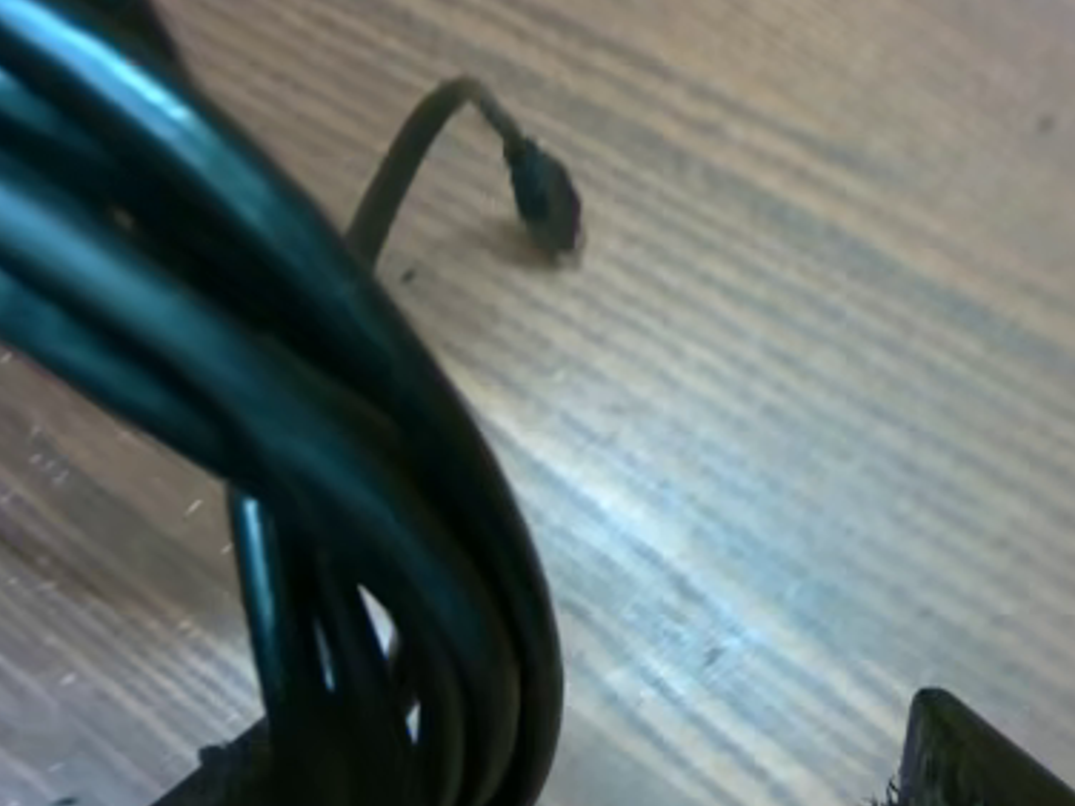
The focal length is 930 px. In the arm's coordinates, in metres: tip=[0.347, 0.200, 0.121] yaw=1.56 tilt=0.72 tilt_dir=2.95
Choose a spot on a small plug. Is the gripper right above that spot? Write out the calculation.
Small plug: pixel (538, 172)
Where the gripper would land: (569, 688)
Gap right in the picture: about -0.012 m
Gap up in the picture: about 0.132 m
Picture right, in the arm's axes = (cos(yaw), sin(yaw)) = (cos(1.56), sin(1.56)) = (0.011, 1.000)
Picture up, in the arm's axes = (-sin(yaw), cos(yaw)) = (-1.000, 0.011)
Move = gap right * picture right + gap up * picture up = -0.012 * (0.011, 1.000) + 0.132 * (-1.000, 0.011) = (-0.132, -0.011) m
Target = tip + move = (0.347, 0.200) + (-0.132, -0.011) = (0.215, 0.189) m
Length of the move = sqrt((-0.132)^2 + (-0.011)^2) = 0.132 m
Lined up (within 0.02 m)? 0.132 >= 0.02, so no
